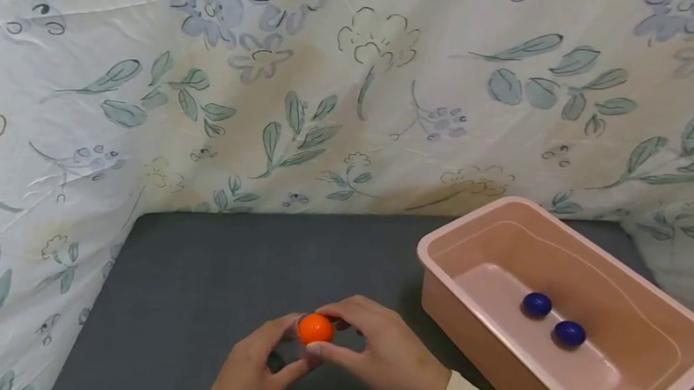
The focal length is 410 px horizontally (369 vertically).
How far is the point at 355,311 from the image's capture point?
1.491ft

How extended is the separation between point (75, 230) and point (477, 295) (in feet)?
2.255

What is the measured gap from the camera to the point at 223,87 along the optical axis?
59.0 cm

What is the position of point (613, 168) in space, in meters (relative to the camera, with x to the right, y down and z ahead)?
(0.456, -0.052, 0.752)

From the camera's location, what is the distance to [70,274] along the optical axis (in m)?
0.658

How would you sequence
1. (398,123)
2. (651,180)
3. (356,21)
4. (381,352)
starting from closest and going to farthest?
(381,352) → (356,21) → (398,123) → (651,180)

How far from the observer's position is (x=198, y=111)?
0.629 metres

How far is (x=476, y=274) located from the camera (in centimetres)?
77.8

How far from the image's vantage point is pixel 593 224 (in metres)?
0.894

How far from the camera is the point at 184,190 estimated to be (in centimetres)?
80.2

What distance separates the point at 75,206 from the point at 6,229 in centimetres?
11.1

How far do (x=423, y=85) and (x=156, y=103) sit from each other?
40.2 cm

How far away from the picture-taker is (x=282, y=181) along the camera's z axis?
2.552 feet

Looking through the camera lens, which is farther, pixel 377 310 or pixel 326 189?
pixel 326 189

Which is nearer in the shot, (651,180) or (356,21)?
(356,21)

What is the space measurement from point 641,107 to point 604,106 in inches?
1.97

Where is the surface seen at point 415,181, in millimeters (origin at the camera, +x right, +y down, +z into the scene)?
(127, -30, 787)

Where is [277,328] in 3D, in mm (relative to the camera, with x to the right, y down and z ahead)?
(-81, 170, 473)

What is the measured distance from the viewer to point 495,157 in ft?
2.404

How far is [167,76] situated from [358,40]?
11.18 inches

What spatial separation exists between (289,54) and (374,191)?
0.350 metres

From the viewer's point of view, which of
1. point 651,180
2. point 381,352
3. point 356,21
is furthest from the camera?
point 651,180
